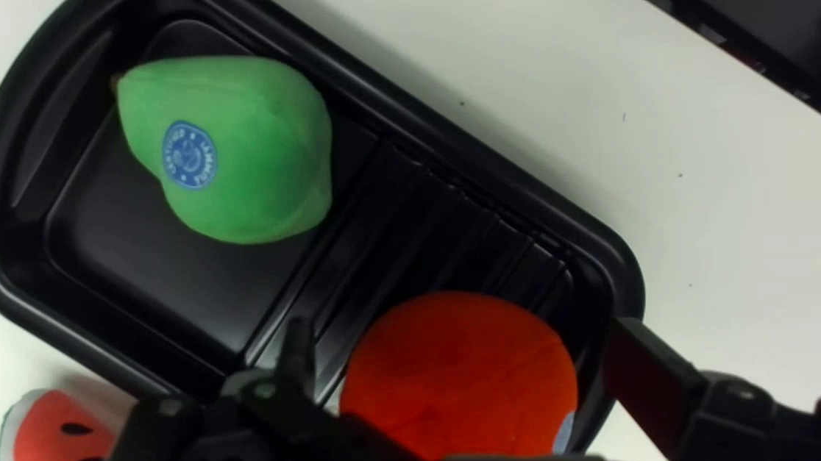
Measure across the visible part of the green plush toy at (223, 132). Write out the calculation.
Physical size: about 6.3 cm
Edge pixels: (221, 55), (227, 242)
Size in the image = sqrt((227 - 221)^2 + (242 - 55)^2) = 187 px
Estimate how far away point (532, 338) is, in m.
0.17
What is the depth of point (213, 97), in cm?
16.5
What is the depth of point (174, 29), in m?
0.22
